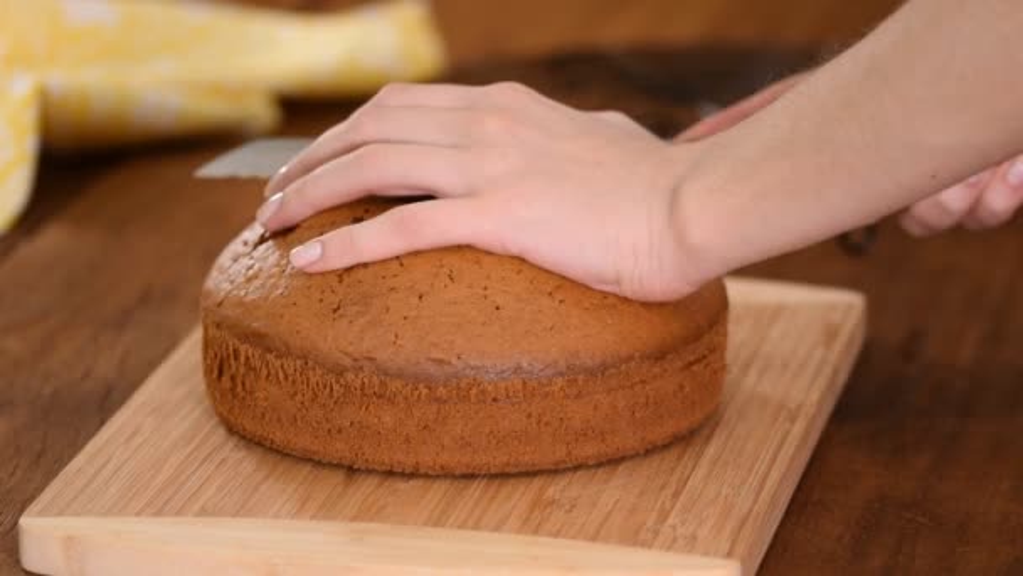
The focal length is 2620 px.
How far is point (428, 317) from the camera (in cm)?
107.8
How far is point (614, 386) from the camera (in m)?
1.096
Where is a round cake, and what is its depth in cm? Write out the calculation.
Location: (450, 361)
Endpoints: (207, 341), (722, 381)
Size in the image = √((722 - 207)² + (381 - 341)²) = 517 px
Actual size ≈ 21.5 cm
Depth = focal length × actual size / size in the image = 2620 × 21.5 / 517 = 109.0 cm
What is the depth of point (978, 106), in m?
1.021
